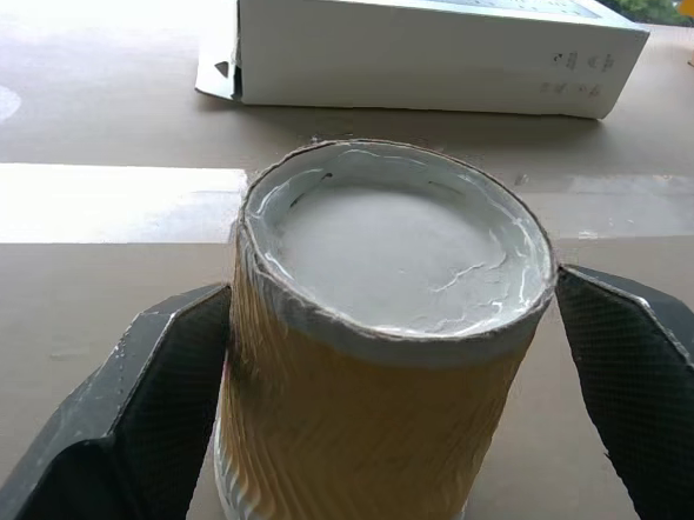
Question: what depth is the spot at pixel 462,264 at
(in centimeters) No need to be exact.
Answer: Approximately 9 cm.

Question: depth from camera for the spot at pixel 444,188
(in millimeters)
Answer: Approximately 100 mm.

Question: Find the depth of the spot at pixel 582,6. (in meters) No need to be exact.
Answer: Approximately 0.34 m.

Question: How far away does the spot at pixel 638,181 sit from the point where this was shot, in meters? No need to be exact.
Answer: Approximately 0.29 m.

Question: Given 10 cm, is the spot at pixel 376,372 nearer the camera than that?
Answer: Yes.

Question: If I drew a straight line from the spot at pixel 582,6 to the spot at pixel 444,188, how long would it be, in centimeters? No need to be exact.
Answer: Approximately 34 cm.

